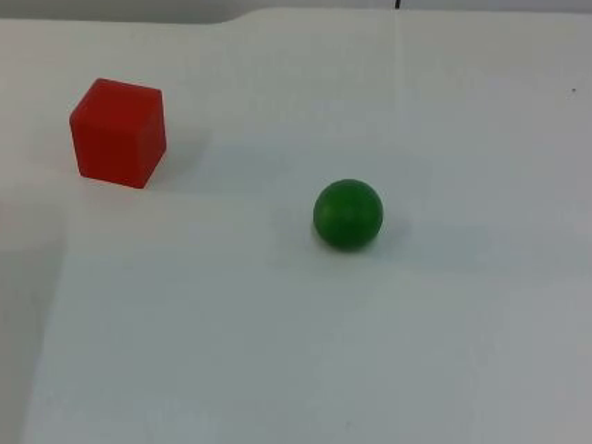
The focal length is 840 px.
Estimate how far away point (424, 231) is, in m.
0.546
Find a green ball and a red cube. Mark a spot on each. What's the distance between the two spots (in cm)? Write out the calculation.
Green ball: at (350, 215), depth ≈ 51.3 cm
Red cube: at (117, 133), depth ≈ 54.9 cm
Difference across the image ≈ 15.7 cm
Depth difference = 54.9 − 51.3 = 3.6 cm
Straight-line distance = √(difference across the image² + depth difference²) = √(15.7² + 3.6²) = 16.1 cm
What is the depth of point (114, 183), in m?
0.585
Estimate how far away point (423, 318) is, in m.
0.499
